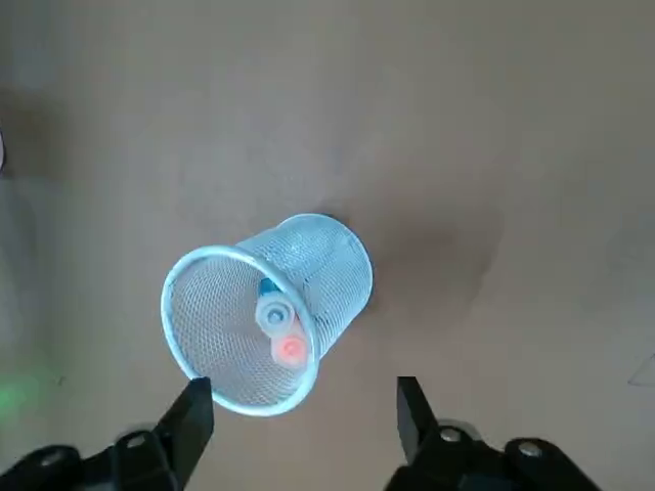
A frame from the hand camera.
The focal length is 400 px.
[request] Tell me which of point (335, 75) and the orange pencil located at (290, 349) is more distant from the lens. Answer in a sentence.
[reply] Measured from the camera, the farther of point (335, 75) and the orange pencil located at (290, 349) is point (335, 75).
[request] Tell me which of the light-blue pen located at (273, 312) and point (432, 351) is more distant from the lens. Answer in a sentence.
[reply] Measured from the camera, the farther of the light-blue pen located at (273, 312) and point (432, 351) is point (432, 351).
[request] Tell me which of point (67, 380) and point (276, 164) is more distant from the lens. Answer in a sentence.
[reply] Measured from the camera, the farther of point (67, 380) and point (276, 164) is point (67, 380).
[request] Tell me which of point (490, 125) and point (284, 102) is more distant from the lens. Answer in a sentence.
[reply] Measured from the camera, the farther of point (490, 125) and point (284, 102) is point (284, 102).
